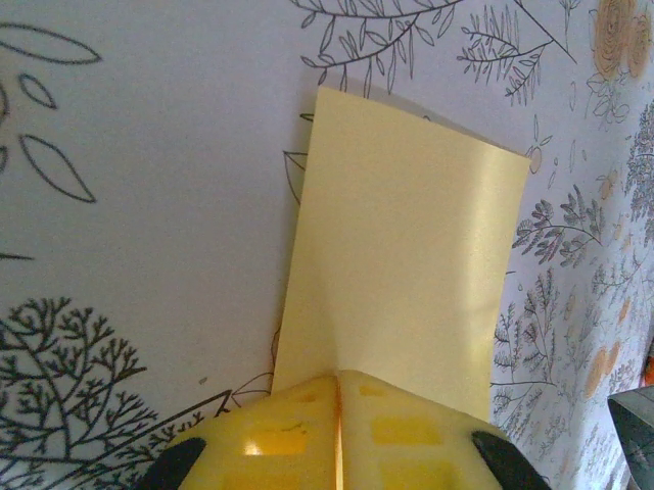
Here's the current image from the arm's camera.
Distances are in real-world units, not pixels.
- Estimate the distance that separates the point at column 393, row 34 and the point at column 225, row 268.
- About 6.0 cm.
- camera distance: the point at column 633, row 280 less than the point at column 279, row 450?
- No.
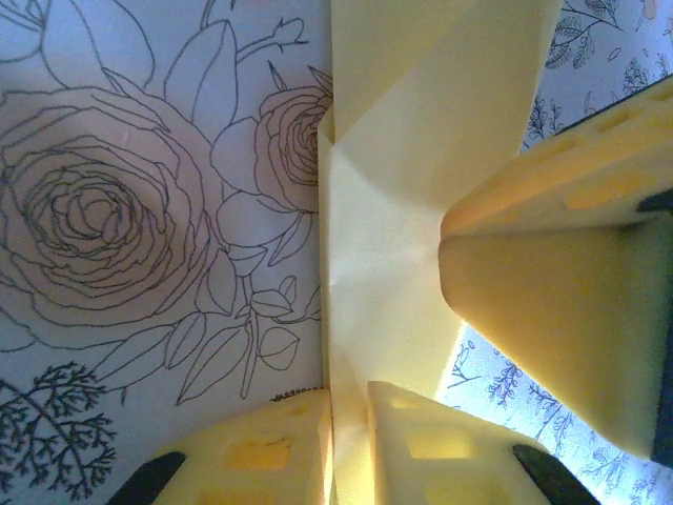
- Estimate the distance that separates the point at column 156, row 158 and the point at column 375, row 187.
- About 4.6 cm.
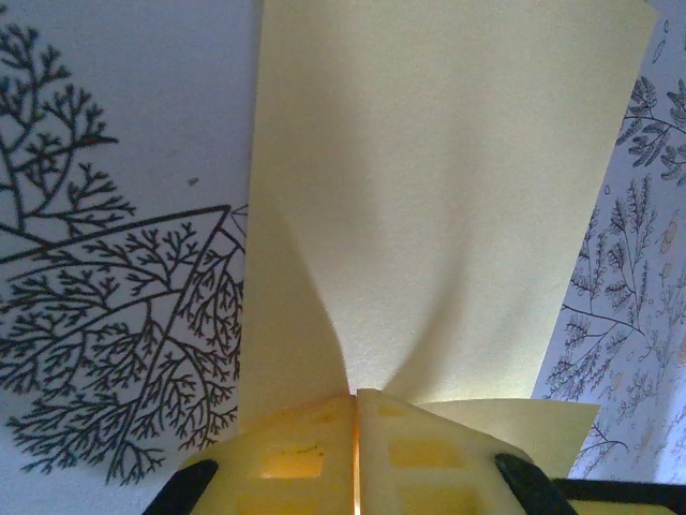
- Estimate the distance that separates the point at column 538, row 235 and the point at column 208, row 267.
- About 9.0 cm.
